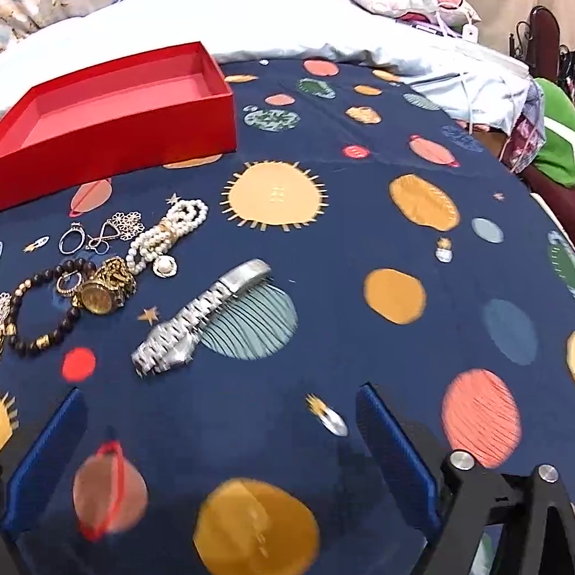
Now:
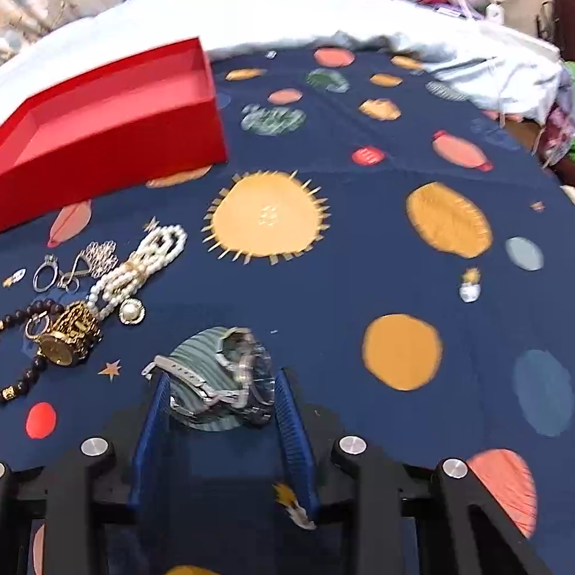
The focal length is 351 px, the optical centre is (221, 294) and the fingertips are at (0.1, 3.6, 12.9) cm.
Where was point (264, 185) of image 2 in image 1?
[272, 171]
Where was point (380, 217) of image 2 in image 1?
[368, 199]
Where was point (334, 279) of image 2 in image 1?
[336, 243]
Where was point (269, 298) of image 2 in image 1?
[285, 256]
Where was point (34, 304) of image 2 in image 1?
[64, 264]
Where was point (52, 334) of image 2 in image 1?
[94, 283]
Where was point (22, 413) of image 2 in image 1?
[56, 360]
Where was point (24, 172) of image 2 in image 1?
[39, 151]
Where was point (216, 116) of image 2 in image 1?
[230, 111]
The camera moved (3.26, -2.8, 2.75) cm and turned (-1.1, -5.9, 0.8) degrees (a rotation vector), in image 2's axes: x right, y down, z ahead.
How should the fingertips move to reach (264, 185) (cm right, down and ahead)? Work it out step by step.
Same point in image 1: (272, 171)
Lens distortion: small
Without the rotation = (272, 171) rotated by (1.1, 5.9, -0.8) degrees = (308, 160)
Disparity in x = 308 − 264 = 44 px
Pixels from centre = 308 − 221 = 87 px
Depth = (focal length × move right − pixels from centre × move ahead) ÷ disparity = (351 × 3.26 − 87 × 2.75) ÷ 44 = (1144.26 − 239.25) ÷ 44 = 905.01 ÷ 44 = 20.6 cm
Right of the camera ≈ 2.6 cm
Down from the camera ≈ -6.6 cm
Offset = (right, down, depth) − fingertips = (2.6, -6.6, 20.6) − (0.1, 3.6, 12.9) = (2.5, -10.2, 7.7) cm
Is that point where the fingertips would close? no
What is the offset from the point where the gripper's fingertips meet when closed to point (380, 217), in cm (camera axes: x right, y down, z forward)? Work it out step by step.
Same point in image 1: (368, 199)
Lens distortion: too large to triangulate
Depth ≈ 17.7 cm
Right of the camera ≈ 8.8 cm
Down from the camera ≈ -4.3 cm
Offset = (right, down, depth) − fingertips = (8.8, -4.3, 17.7) − (0.1, 3.6, 12.9) = (8.7, -7.9, 4.8) cm
Is that point where the fingertips would close? no
